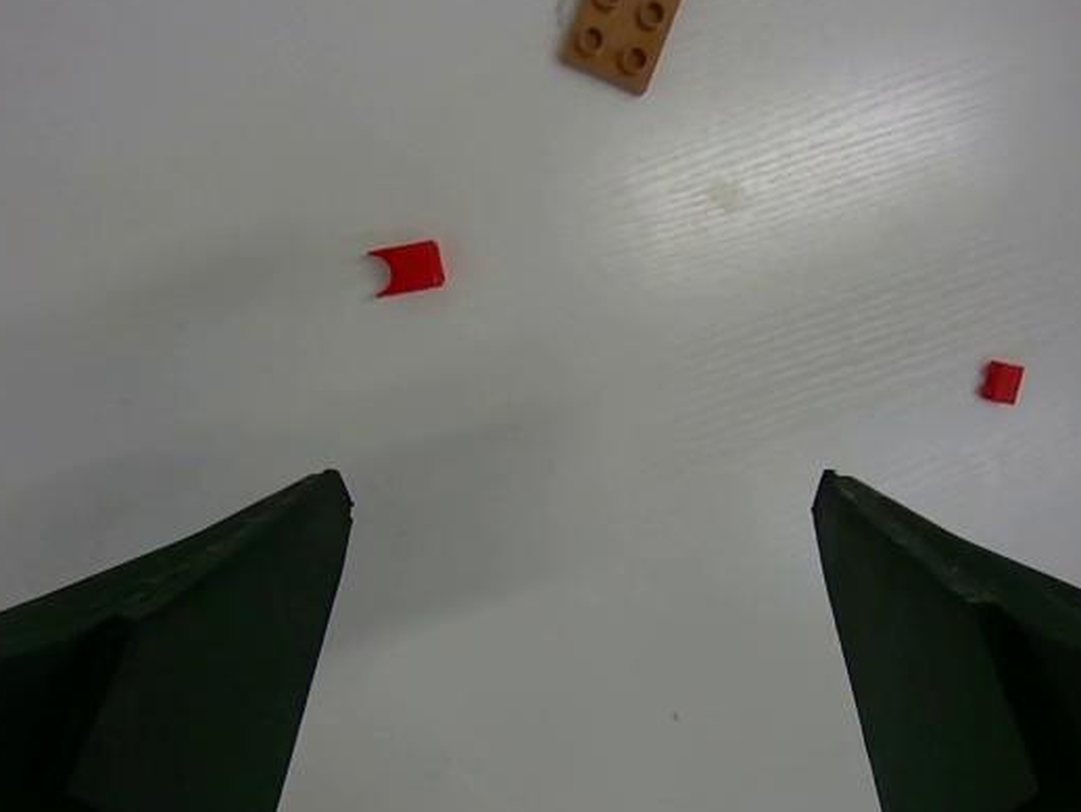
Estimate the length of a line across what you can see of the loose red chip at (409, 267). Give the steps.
Physical span ≈ 2.1 cm
Edge pixels: (386, 272), (443, 262)
Span in pixels = √((443 - 386)² + (272 - 262)²) = 58 px
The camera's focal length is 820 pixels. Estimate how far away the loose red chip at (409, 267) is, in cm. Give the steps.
Depth = focal length × physical span / span in pixels = 820 × 2.1 / 58 = 29.7 cm
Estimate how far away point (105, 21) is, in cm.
26.4
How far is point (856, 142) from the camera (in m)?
0.304
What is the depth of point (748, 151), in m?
0.299
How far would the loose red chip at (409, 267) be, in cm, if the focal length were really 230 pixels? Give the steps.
Depth = focal length × physical span / span in pixels = 230 × 2.1 / 58 = 8.3 cm
